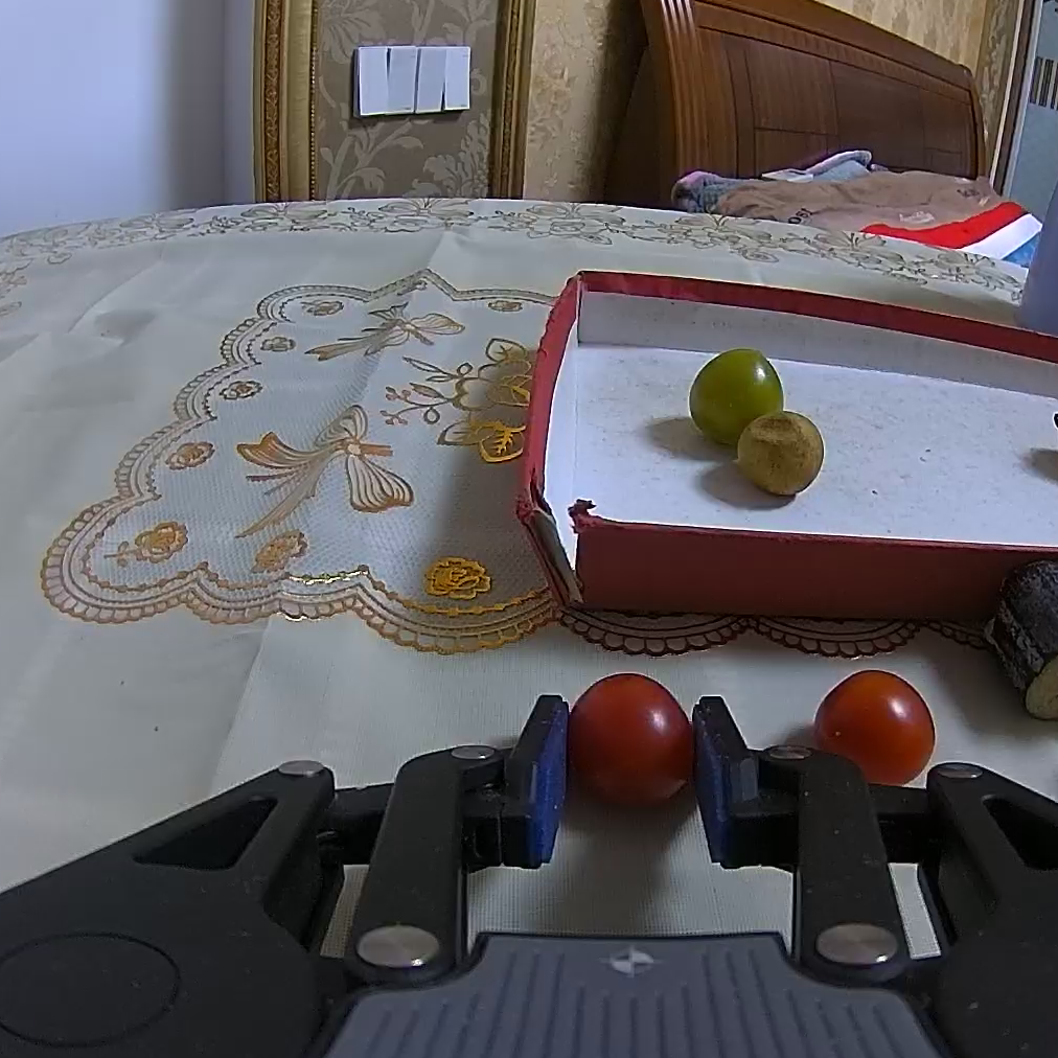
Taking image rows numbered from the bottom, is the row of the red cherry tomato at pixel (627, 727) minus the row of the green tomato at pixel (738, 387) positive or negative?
Negative.

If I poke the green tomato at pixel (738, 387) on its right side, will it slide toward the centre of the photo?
Yes.

